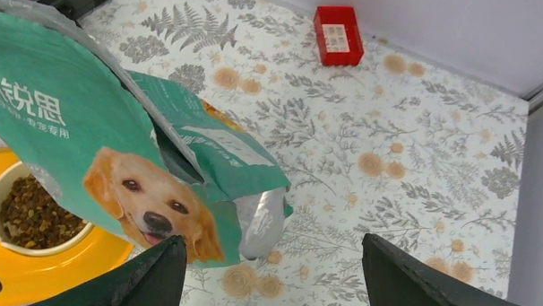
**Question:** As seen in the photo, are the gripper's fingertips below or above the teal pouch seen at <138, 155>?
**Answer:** Below

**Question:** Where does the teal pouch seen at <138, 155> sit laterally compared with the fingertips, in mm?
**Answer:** Left 84mm

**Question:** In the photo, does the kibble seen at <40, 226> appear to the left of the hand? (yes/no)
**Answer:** Yes

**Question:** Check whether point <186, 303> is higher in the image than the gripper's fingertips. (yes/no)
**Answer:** No

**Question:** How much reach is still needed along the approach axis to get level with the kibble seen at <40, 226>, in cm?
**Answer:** 18.1cm

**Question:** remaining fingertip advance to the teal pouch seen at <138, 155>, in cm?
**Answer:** 9.1cm

